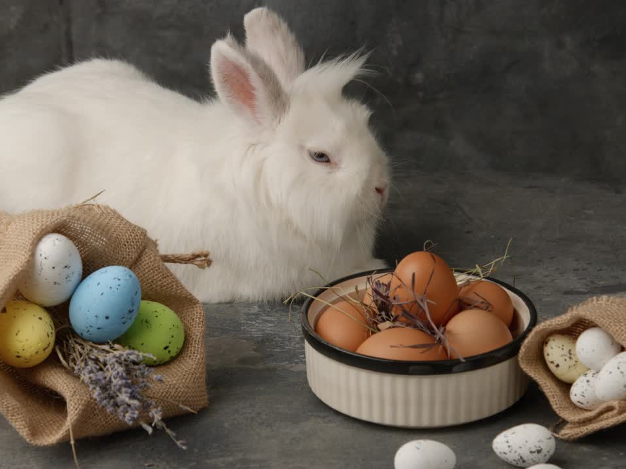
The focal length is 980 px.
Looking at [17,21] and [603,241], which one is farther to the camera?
[17,21]

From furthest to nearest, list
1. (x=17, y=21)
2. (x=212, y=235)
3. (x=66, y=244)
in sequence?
(x=17, y=21) → (x=212, y=235) → (x=66, y=244)

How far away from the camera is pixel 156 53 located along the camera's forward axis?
4829mm

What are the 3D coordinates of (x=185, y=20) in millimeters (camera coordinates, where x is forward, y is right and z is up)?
(4764, -621, 1043)

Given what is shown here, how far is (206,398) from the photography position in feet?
8.29

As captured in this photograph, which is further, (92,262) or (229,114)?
(229,114)

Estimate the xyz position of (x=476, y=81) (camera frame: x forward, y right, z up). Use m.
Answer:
(4.74, 0.79, 0.74)

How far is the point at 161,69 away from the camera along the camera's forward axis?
4.84 metres

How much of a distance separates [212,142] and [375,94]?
1.82 m

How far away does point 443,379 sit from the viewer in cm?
232

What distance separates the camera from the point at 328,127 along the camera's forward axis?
300 cm

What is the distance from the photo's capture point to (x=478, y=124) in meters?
4.80

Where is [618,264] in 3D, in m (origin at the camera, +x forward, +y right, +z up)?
(3.50, 1.09, -0.11)

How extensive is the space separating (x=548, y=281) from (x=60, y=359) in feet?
5.71

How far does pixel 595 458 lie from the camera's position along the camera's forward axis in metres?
2.27

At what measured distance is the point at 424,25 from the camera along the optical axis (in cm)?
466

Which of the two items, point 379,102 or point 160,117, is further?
point 379,102

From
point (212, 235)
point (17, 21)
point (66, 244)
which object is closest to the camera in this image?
point (66, 244)

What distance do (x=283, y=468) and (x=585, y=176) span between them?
2755mm

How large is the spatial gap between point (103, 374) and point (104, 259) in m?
0.35

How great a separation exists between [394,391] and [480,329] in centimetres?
26

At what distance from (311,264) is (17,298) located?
1.07m

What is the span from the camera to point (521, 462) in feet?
7.24
